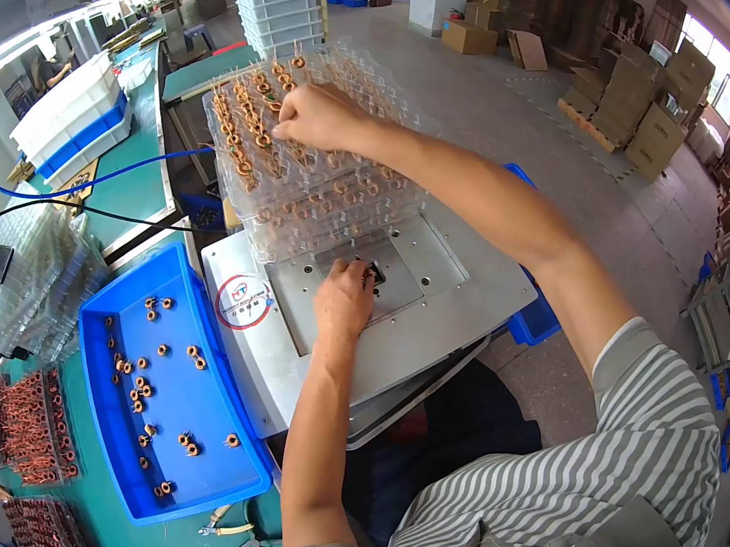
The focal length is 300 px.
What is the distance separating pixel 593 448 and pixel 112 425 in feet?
2.14

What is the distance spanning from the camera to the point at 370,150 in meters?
0.27

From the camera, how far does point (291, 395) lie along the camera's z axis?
0.39 m

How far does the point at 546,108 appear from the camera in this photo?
6.504 ft

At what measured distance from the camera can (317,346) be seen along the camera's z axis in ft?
1.26

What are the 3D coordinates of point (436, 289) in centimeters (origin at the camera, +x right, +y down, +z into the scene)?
(11.5, 2.5, 47.9)

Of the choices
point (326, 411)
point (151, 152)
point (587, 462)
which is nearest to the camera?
point (587, 462)

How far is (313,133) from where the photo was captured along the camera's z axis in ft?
0.90

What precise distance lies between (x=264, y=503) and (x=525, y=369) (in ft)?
3.74

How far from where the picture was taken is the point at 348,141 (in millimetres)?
268

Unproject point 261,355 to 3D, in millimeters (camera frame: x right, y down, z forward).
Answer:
(-152, 120, 412)

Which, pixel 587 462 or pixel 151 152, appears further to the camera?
pixel 151 152

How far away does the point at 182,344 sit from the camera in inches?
17.74

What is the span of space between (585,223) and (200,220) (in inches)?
84.53

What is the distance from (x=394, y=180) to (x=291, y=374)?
0.32 metres

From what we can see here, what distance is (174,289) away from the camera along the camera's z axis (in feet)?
1.61

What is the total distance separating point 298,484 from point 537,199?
39.6cm

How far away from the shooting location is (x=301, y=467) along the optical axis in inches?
11.64

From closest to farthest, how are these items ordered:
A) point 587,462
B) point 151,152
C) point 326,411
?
point 587,462
point 326,411
point 151,152

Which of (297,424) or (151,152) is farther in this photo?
(151,152)

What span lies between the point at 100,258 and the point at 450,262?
0.73 meters

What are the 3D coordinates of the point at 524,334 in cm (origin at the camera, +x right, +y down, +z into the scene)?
(31.3, 11.7, 52.3)
